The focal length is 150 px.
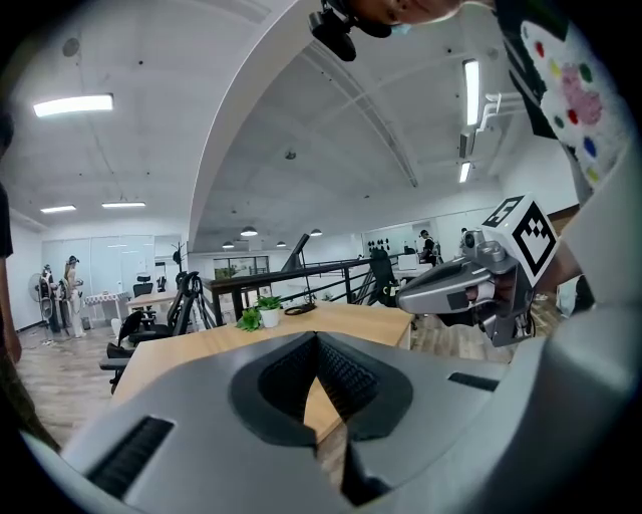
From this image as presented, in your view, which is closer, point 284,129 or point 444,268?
point 444,268

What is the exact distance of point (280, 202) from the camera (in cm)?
517.1

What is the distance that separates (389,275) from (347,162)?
317.5cm

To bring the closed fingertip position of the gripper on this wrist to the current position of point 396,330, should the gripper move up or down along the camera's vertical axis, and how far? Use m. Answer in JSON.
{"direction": "down", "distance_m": 0.261}

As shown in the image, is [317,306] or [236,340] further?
[317,306]

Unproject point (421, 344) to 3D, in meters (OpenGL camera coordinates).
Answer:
(1.192, -1.041, -1.423)

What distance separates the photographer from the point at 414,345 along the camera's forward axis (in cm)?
143.3

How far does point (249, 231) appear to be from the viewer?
14.563ft

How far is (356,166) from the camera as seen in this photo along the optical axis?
3.857 metres

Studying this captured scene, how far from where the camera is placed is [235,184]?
371.6 centimetres

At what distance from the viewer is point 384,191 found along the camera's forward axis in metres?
5.446

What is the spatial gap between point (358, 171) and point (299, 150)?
6.466 ft

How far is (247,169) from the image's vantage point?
327.4cm

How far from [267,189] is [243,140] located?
2.000 meters

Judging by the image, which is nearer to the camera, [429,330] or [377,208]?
[429,330]

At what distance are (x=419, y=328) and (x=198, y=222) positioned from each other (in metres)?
4.481

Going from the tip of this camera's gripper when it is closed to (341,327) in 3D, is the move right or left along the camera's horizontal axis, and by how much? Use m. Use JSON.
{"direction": "right", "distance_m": 0.095}

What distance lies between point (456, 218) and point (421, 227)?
1356 mm

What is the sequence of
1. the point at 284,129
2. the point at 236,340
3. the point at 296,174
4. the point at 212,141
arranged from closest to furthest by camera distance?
the point at 236,340
the point at 212,141
the point at 284,129
the point at 296,174

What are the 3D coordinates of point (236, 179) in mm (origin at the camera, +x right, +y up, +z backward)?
(-2260, 2080, -3525)

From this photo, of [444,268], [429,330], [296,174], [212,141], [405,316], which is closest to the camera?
[444,268]

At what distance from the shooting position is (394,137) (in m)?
2.471

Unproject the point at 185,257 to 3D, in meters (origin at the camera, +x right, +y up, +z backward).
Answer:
(-4.256, -0.046, -3.844)

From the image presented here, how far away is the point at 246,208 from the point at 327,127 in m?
3.905

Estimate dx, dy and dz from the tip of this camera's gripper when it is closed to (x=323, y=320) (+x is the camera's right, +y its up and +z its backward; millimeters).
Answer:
(12, -303, -682)

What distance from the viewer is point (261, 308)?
734 millimetres

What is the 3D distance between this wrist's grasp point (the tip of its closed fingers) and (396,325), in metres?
0.649
